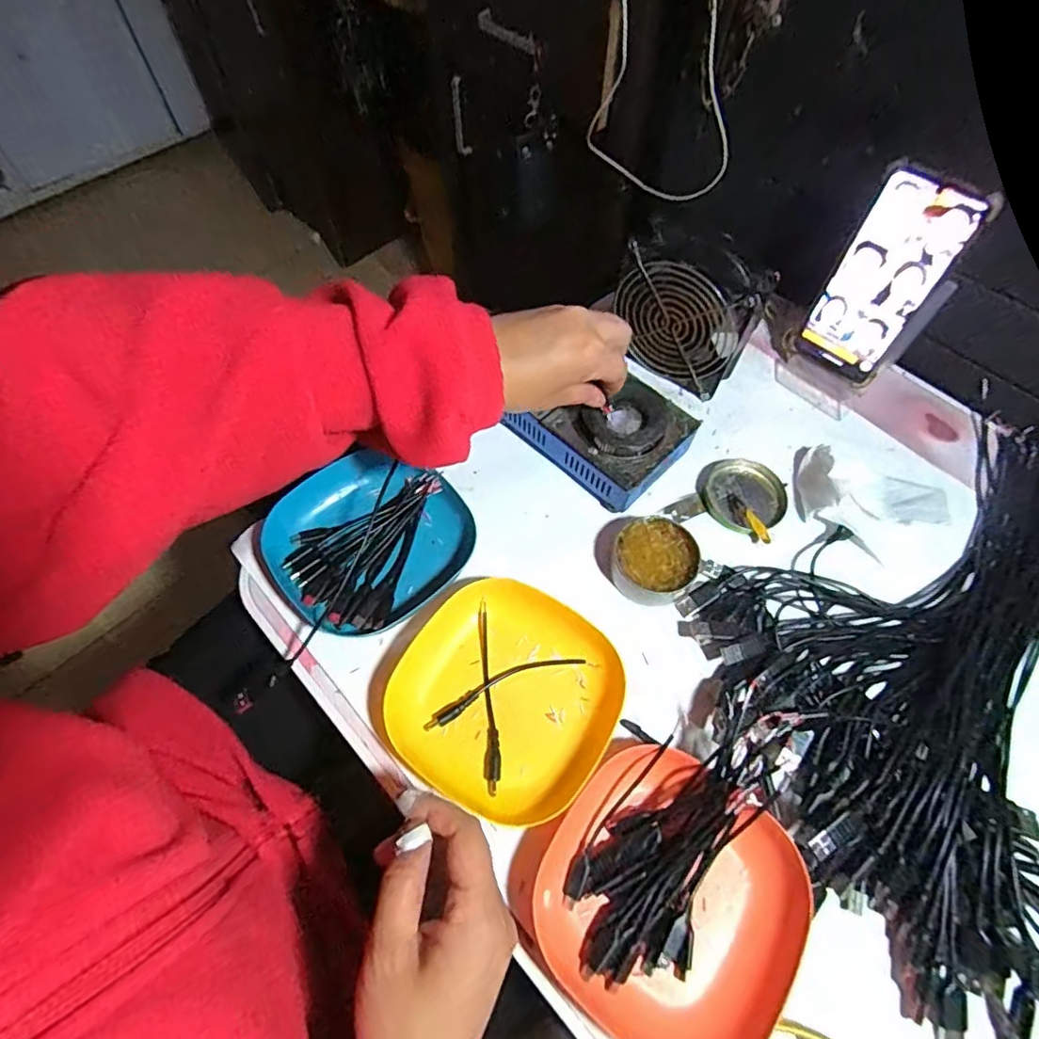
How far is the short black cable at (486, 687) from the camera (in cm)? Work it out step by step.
Edge pixels: (424, 727), (583, 658)
Physical span parallel to the image plane ≈ 12.0 cm
Span in pixels = √((583 - 424)² + (727 - 658)²) = 173 px
Focal length ≈ 570 px
Depth = focal length · physical span / span in pixels = 570 · 12.0 / 173 = 39.5 cm
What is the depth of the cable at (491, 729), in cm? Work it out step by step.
Edge pixels: (485, 604), (492, 796)
Physical span parallel to the image plane ≈ 13.2 cm
Span in pixels = √((492 - 485)² + (796 - 604)²) = 192 px
Depth = focal length · physical span / span in pixels = 570 · 13.2 / 192 = 39.2 cm
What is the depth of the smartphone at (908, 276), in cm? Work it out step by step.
Edge pixels: (954, 181), (841, 379)
Physical span parallel to the image plane ≈ 18.8 cm
Span in pixels = √((954 - 841)² + (379 - 181)²) = 228 px
Depth = focal length · physical span / span in pixels = 570 · 18.8 / 228 = 47.0 cm
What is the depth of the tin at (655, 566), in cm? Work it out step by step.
Edge pixels: (610, 560), (700, 560)
Physical span parallel to the image plane ≈ 6.9 cm
Span in pixels = 700 - 610 = 90 px
Depth = focal length · physical span / span in pixels = 570 · 6.9 / 90 = 43.7 cm
